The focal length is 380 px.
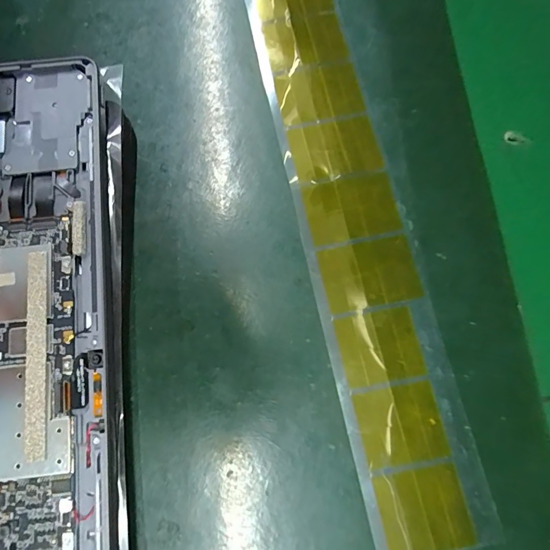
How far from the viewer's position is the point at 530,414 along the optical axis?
169mm

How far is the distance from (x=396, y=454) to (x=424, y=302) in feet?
0.213

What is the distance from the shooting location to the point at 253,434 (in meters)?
0.159

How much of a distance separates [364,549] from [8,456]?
13.8cm

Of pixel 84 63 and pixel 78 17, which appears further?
pixel 78 17

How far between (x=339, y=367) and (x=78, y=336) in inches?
4.23

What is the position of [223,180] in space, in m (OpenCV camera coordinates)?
(-0.026, -0.047, 0.185)

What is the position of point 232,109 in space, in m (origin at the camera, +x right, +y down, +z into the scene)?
(-0.023, -0.086, 0.192)

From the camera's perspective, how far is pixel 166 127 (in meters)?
0.186

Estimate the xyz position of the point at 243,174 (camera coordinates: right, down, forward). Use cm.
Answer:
(-1.7, -5.0, 18.6)

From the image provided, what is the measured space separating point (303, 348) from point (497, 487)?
0.305ft

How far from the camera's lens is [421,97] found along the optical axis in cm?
19.7

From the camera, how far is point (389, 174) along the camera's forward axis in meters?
0.186

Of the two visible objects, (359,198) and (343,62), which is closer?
(359,198)

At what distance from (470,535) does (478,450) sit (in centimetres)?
3.2

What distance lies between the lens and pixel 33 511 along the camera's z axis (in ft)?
0.400

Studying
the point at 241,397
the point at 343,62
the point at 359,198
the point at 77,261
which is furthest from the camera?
the point at 343,62

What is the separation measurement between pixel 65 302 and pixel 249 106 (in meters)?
0.130

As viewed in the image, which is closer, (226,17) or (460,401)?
(460,401)

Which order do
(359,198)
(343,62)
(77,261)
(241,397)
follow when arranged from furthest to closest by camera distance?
(343,62) → (359,198) → (241,397) → (77,261)

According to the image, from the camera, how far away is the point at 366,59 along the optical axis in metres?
0.206

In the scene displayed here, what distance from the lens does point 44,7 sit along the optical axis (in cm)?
19.2

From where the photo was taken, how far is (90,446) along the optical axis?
127 millimetres
